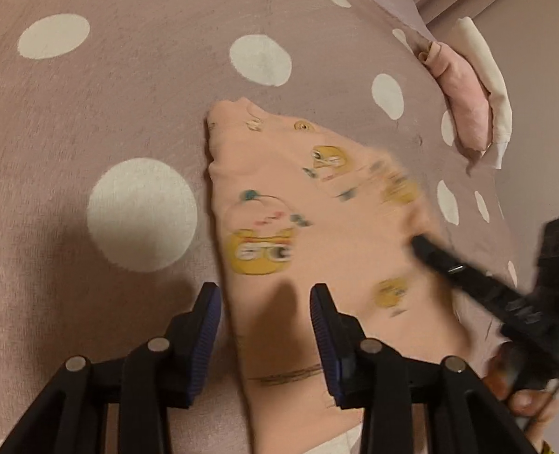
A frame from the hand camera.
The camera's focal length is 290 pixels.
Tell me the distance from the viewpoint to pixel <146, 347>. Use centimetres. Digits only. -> 7.3
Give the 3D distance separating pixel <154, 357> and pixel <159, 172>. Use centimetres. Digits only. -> 11.3
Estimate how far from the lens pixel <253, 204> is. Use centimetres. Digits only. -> 15.8
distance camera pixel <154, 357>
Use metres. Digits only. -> 0.070
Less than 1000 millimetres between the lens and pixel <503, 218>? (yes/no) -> Yes
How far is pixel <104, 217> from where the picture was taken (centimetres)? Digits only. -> 12.8
